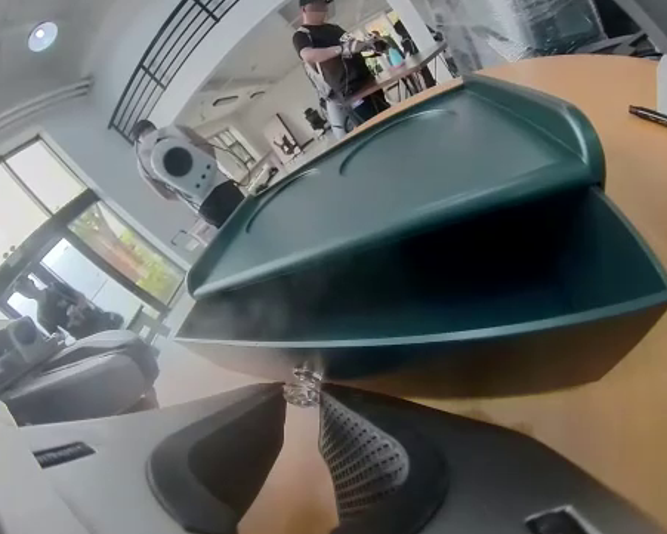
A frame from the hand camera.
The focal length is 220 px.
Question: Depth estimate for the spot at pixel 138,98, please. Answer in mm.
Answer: 2899 mm

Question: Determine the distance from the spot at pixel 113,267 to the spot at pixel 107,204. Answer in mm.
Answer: 1361 mm

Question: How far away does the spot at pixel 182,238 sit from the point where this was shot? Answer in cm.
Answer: 424.4 cm

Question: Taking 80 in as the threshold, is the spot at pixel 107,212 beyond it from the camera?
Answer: Yes

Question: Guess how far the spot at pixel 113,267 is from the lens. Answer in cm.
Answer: 317.0 cm

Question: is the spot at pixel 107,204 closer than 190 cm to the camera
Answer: No

